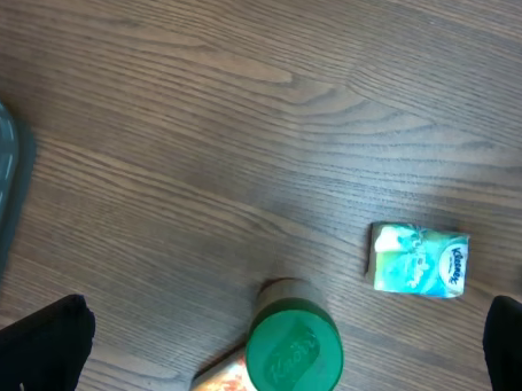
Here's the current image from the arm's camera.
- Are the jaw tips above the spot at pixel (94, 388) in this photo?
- yes
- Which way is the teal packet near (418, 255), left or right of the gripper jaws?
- right
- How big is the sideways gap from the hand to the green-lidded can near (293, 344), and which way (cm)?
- 1.4 cm right
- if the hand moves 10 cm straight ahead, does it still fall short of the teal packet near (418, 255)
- yes
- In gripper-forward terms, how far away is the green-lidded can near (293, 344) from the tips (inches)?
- 3.9 in
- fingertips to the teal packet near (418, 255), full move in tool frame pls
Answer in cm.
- 11.6 cm right; 10.7 cm down; 17.0 cm forward
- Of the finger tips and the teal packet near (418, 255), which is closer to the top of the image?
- the teal packet near (418, 255)
